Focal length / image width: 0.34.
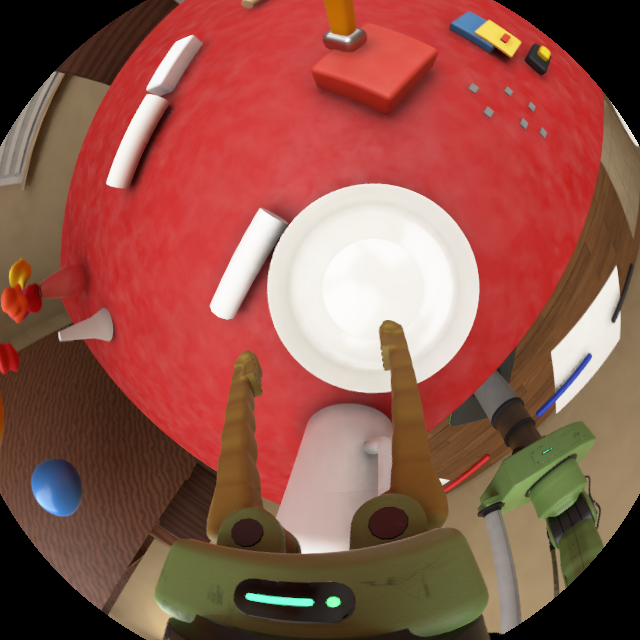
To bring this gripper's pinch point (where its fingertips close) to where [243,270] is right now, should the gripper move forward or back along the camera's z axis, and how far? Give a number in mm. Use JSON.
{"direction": "forward", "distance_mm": 94}

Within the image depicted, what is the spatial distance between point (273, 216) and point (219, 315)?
0.515 feet

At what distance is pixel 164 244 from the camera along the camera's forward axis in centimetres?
31.9

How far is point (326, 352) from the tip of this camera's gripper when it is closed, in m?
0.138

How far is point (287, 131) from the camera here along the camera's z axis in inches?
8.95

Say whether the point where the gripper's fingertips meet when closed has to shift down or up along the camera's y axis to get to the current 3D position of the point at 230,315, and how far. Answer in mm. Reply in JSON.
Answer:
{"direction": "up", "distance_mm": 30}

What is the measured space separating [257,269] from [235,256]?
1.36 inches

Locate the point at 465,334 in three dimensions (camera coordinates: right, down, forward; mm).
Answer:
(183, 18, 234)

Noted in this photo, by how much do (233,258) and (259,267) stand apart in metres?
0.037

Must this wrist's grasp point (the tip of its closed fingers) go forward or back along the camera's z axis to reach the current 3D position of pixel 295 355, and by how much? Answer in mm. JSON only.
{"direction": "forward", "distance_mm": 113}

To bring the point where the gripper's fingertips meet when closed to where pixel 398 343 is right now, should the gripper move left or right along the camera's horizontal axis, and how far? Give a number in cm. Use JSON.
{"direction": "right", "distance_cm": 5.0}

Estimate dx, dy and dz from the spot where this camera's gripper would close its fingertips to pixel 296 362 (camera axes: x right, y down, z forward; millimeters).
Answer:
(-37, 44, 175)

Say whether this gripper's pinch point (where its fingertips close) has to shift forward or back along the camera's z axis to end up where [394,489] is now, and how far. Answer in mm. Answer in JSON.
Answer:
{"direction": "back", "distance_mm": 128}

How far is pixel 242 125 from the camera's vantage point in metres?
0.229

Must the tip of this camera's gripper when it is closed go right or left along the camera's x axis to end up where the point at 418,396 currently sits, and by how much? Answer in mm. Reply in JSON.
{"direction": "right", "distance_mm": 41}

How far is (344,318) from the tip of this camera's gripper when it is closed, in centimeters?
13.5

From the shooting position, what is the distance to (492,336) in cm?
27.3

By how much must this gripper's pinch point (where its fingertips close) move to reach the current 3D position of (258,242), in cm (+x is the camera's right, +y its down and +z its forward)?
(-7.4, -11.8, 7.8)

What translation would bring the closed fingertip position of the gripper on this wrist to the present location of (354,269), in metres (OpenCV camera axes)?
(0.046, -0.089, 0.104)

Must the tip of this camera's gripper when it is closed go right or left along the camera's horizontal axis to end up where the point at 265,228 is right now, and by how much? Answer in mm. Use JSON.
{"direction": "left", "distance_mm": 64}
